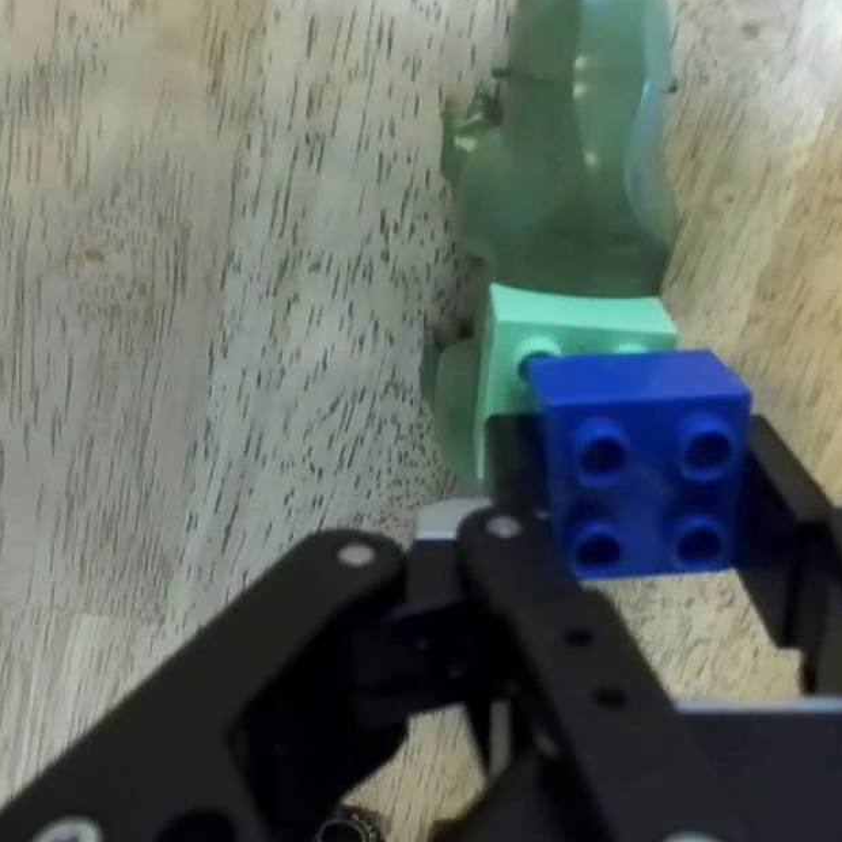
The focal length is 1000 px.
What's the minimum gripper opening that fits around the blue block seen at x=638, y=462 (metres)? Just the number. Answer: 0.029
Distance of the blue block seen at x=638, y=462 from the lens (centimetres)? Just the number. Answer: 14.8
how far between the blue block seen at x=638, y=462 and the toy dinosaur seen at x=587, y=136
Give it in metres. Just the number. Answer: 0.061
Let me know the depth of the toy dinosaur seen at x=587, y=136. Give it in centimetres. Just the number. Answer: 17.6
